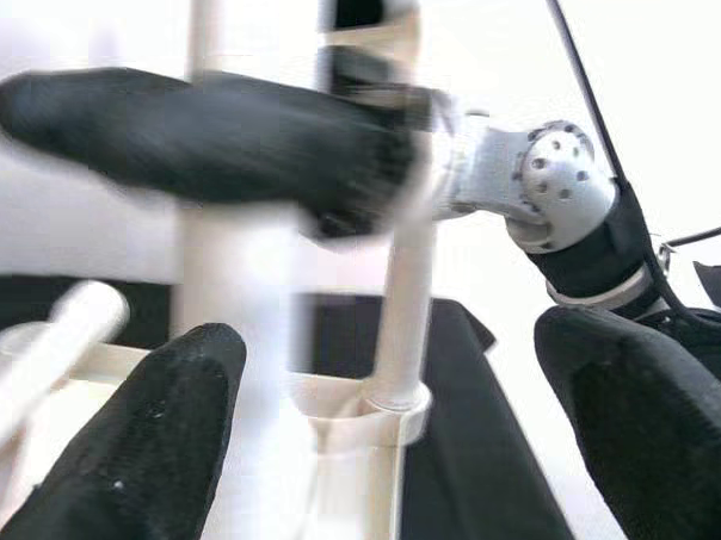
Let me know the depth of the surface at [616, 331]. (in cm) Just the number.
8.0
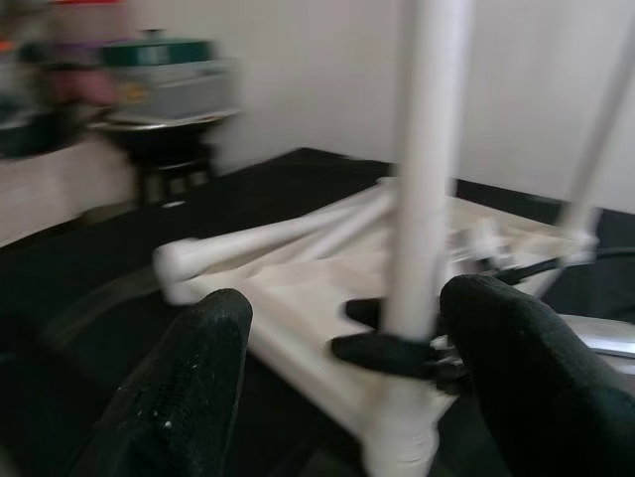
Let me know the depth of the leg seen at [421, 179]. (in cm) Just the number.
22.7
